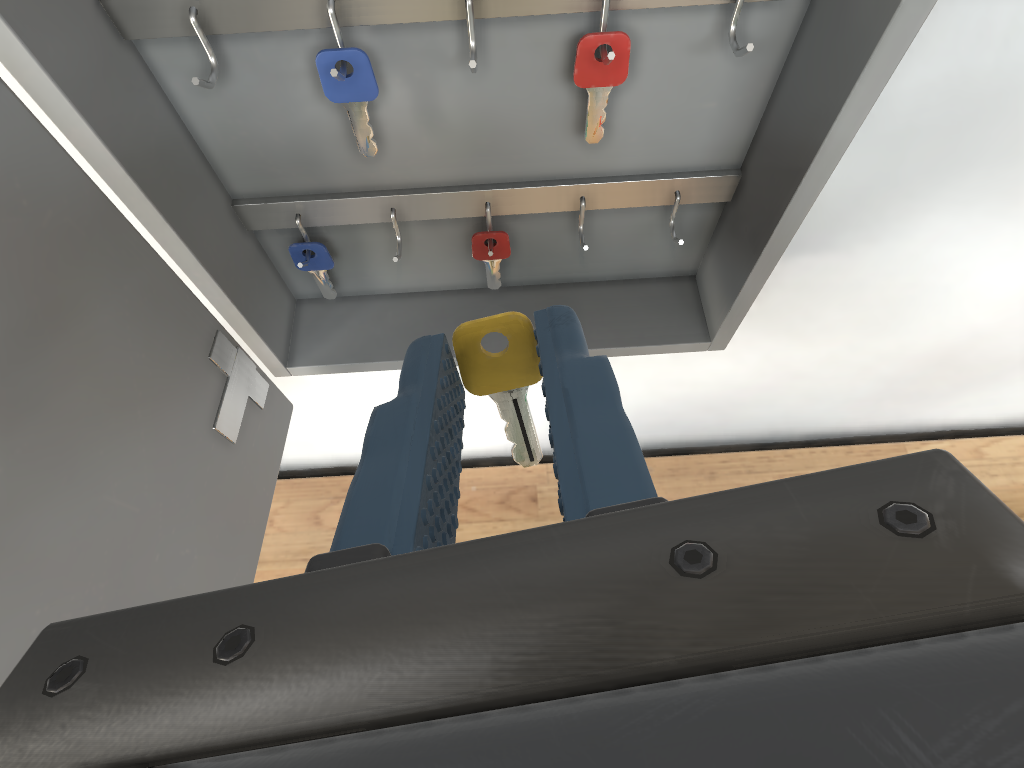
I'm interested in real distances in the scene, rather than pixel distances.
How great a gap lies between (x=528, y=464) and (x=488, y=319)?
0.049 metres

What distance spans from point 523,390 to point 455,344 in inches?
0.91

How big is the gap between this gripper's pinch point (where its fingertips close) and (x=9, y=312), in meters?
0.145

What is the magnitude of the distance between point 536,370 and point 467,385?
0.019m

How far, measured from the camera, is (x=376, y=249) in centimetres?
35.2

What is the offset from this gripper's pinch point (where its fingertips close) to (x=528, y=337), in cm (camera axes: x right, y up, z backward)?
(0.8, 0.4, 0.4)

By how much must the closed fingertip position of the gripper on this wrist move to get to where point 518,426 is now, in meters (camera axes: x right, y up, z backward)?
(0.006, -0.020, -0.011)

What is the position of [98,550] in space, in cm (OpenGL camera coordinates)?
(-14.8, -5.9, -20.4)

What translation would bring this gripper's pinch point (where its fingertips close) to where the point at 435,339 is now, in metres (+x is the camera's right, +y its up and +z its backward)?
(-0.016, 0.003, 0.007)

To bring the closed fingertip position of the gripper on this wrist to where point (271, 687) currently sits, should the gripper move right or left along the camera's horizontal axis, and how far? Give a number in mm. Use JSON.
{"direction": "left", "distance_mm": 20}

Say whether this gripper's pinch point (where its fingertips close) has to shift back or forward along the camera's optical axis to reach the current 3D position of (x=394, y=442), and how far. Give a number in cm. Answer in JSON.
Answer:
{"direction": "back", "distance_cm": 4.2}

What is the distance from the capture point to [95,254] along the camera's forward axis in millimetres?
200

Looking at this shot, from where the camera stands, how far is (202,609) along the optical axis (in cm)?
6.8

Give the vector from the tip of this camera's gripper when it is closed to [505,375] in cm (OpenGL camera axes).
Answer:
(0.2, -0.6, -0.2)

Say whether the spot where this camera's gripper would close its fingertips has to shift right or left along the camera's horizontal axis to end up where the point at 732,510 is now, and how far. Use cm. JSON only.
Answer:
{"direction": "right", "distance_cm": 2.8}

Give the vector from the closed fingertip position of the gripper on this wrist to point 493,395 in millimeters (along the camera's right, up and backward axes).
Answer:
(-1, -11, -5)

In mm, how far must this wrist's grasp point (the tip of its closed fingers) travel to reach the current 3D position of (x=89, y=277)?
152

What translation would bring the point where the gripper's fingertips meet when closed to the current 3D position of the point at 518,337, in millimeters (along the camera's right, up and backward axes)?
(5, 4, 4)

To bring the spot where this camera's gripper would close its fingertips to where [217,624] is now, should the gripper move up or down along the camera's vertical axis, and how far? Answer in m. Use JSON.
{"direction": "down", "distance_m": 0.036}

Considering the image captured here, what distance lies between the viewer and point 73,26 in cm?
20.0
